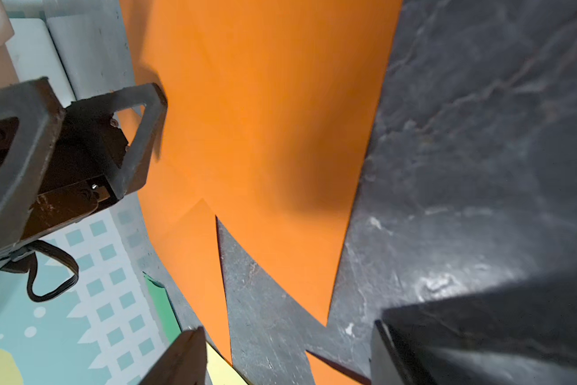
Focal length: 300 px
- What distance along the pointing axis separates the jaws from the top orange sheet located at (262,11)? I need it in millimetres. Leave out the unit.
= 41
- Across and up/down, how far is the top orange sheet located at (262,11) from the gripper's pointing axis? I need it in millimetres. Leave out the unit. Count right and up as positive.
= (-7, 91)
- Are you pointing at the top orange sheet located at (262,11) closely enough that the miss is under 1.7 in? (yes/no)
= No.
